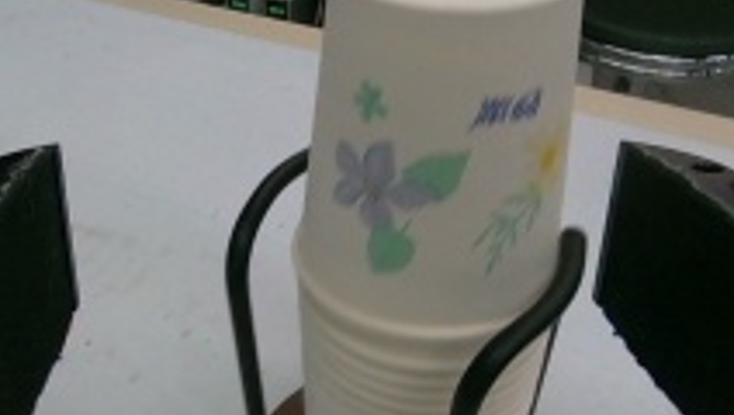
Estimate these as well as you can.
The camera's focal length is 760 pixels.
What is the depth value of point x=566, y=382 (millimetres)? 329
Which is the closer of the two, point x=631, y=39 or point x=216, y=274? point x=216, y=274
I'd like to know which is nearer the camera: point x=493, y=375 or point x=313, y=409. point x=493, y=375
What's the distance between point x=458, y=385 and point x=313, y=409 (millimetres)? 66
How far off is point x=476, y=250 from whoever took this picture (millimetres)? 173
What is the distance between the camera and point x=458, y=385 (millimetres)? 179
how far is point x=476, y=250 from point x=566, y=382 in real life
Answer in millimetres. 179
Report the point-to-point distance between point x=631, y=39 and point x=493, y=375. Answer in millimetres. 1036
